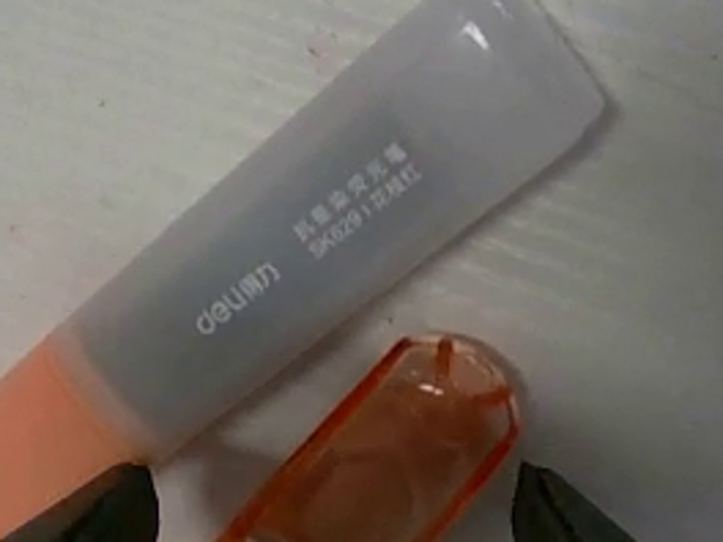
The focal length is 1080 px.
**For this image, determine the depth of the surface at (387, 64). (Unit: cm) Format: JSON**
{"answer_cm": 13.2}

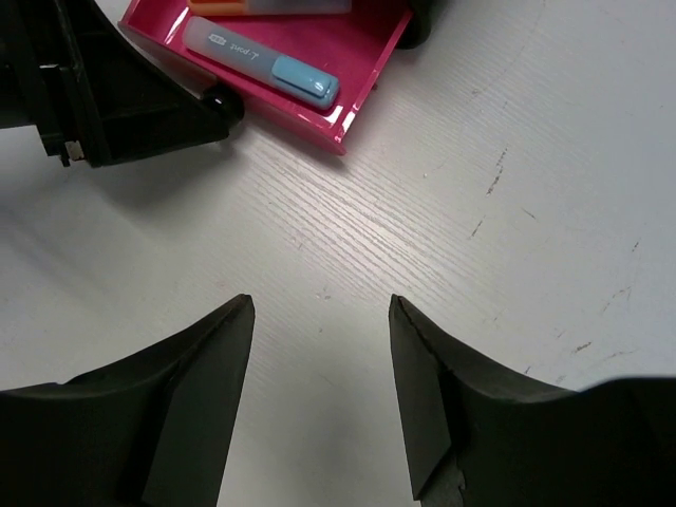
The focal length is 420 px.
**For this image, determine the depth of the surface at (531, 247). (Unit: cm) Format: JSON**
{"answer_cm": 28.6}

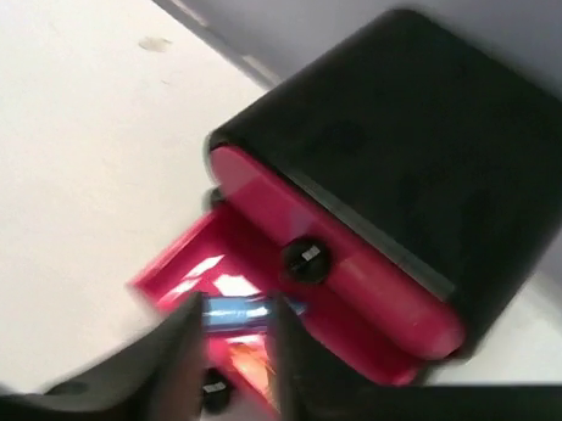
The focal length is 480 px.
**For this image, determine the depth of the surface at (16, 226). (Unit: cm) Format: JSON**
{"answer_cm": 42.6}

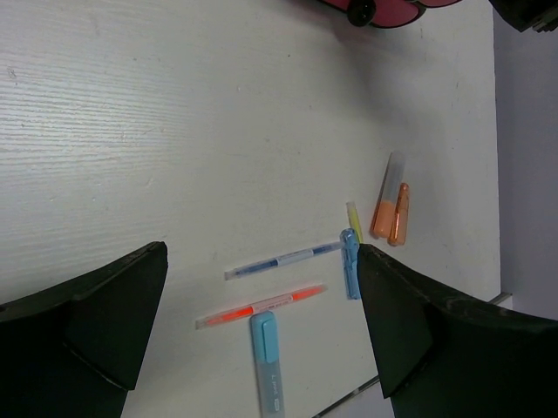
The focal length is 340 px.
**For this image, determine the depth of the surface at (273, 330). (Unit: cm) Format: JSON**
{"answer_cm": 33.0}

